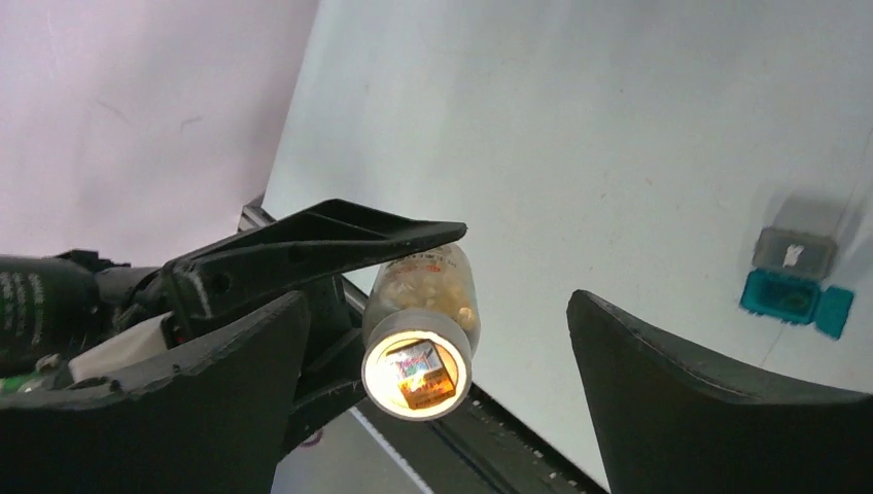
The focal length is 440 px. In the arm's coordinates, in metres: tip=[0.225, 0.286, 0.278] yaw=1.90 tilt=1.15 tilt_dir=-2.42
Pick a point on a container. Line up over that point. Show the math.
Container: at (422, 326)
Spot straight below the gripper: (656, 300)
Gap right in the image ≈ -0.007 m
Gap up in the image ≈ -0.009 m
Image right, in the arm's axes = (cos(yaw), sin(yaw)) = (cos(1.90), sin(1.90)) = (-0.323, 0.946)
Image up, in the arm's axes = (-sin(yaw), cos(yaw)) = (-0.946, -0.323)
Move = gap right · image right + gap up · image up = -0.007 · (-0.323, 0.946) + (-0.009) · (-0.946, -0.323) = (0.011, -0.004) m
Goal = tip + move = (0.225, 0.286) + (0.011, -0.004) = (0.236, 0.282) m
Length of the move = √(0.011² + (-0.004)²) = 0.012 m
Lined up before moving (within 0.02 m)? 0.012 < 0.02, so yes
